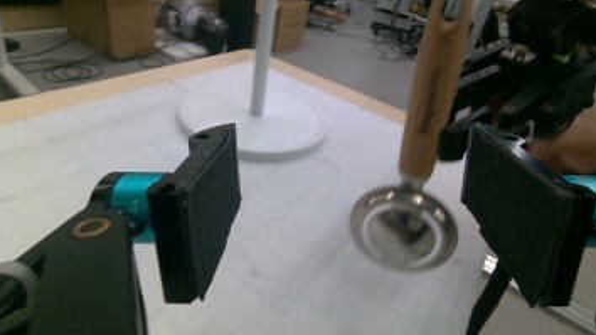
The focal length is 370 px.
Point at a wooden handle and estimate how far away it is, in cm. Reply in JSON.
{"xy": [441, 51], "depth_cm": 18.7}
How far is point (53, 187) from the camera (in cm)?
34.0
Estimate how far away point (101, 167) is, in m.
0.38
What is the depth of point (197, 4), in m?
2.47
